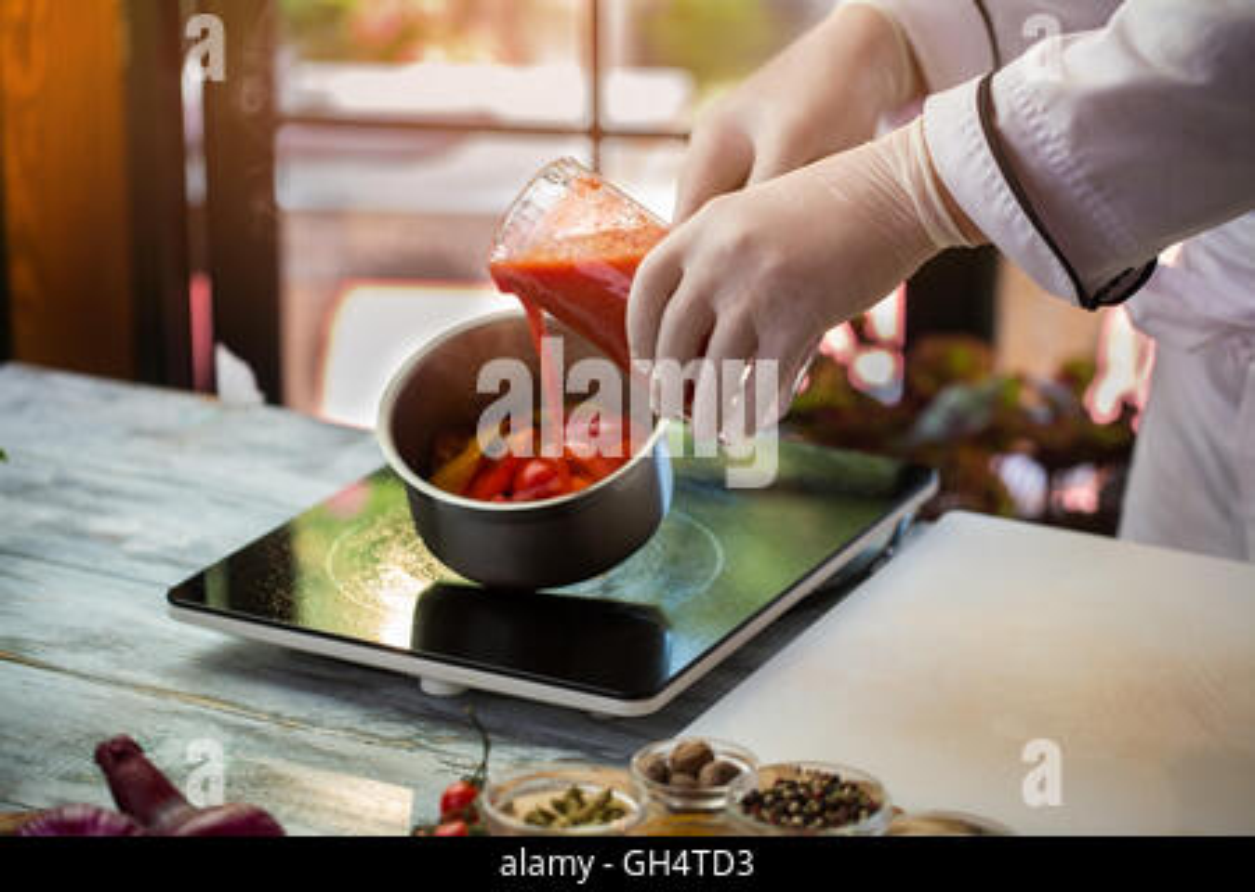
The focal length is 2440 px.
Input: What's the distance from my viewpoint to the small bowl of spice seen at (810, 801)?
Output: 102.5 cm
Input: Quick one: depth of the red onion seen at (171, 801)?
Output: 101.5 cm
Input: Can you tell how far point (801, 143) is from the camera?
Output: 134.7 cm
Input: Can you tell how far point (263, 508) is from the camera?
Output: 146.7 cm
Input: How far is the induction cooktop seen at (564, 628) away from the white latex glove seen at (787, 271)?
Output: 21.3 cm
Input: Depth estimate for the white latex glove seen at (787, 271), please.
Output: 113.8 cm
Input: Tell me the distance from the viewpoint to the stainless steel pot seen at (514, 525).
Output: 119.1 cm
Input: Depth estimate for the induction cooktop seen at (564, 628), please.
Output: 120.6 cm
